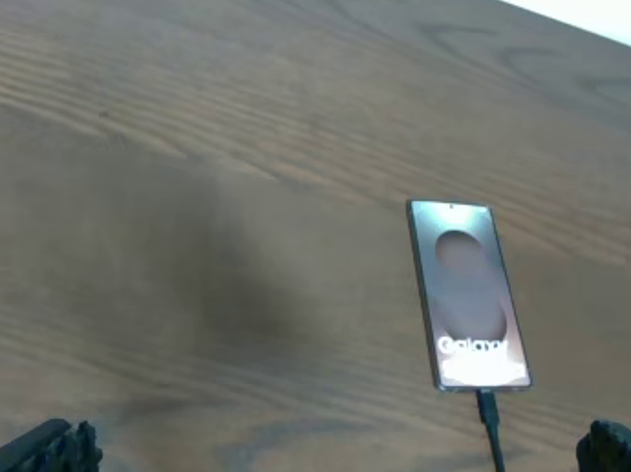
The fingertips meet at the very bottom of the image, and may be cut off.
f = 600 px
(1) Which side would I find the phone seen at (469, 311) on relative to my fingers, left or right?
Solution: right
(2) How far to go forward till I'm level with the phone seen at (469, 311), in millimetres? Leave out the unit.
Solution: 324
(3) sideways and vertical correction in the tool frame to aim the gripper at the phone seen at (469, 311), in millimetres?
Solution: right by 102; down by 178
